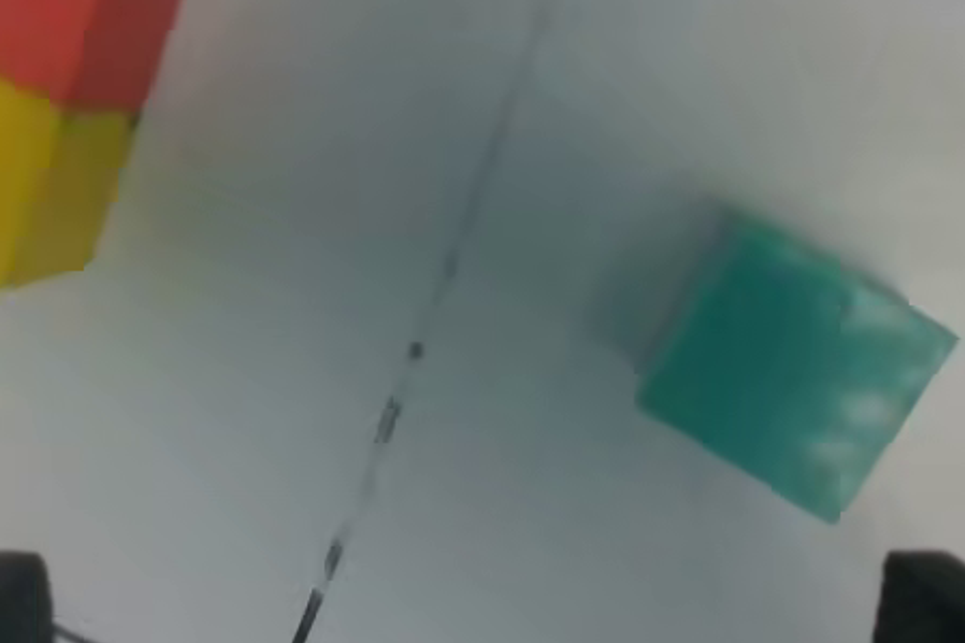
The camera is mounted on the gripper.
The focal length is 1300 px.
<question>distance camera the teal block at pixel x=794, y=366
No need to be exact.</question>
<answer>23 centimeters</answer>
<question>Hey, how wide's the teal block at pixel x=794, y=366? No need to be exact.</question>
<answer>4 centimeters</answer>
